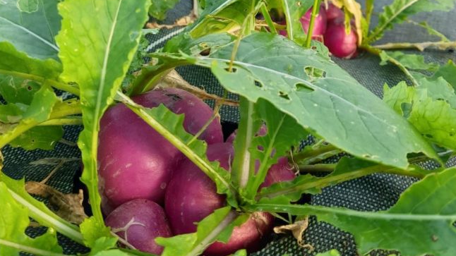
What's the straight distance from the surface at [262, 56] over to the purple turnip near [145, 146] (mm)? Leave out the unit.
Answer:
75
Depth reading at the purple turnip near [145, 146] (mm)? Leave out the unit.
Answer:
403
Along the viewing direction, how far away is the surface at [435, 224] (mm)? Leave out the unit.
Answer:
369
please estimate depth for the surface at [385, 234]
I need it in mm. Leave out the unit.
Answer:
373
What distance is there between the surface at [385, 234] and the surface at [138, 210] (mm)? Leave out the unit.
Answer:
117
